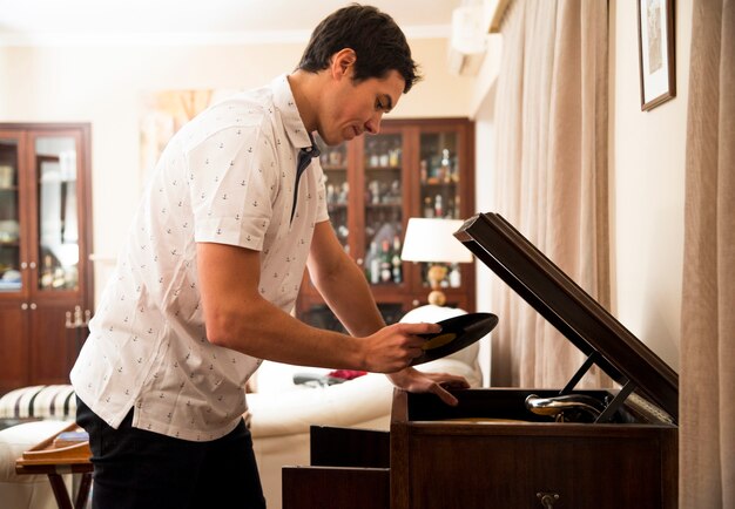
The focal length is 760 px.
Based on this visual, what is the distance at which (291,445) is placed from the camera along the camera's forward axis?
280 centimetres

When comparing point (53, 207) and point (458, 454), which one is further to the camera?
point (53, 207)

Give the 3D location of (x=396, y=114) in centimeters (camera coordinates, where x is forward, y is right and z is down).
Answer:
(600, 23, -111)

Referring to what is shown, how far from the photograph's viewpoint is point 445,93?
6.01 metres

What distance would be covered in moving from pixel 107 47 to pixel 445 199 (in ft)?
9.82

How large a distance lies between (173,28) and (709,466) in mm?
5727

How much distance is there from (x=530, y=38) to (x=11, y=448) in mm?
2467

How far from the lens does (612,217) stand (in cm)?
210

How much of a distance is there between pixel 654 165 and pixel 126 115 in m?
5.23

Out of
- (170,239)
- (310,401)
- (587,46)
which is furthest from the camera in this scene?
(310,401)

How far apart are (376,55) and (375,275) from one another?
4.60 meters

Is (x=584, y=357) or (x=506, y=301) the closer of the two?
(x=584, y=357)

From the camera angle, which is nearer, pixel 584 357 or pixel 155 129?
pixel 584 357

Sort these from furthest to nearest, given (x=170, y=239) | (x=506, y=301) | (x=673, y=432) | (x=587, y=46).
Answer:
(x=506, y=301) → (x=587, y=46) → (x=170, y=239) → (x=673, y=432)

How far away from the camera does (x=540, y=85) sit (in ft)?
8.46

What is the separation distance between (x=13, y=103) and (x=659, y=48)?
578cm

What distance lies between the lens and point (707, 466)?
1.02 meters

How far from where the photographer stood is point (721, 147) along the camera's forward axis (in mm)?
992

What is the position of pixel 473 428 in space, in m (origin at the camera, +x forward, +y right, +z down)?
(1.07, 0.15, 0.24)

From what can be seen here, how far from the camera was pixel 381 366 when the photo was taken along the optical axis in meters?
1.17

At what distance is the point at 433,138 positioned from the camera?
5.97 metres

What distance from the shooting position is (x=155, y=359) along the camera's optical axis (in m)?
1.30

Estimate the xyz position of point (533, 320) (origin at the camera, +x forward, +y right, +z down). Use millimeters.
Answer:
(2648, 578, 231)
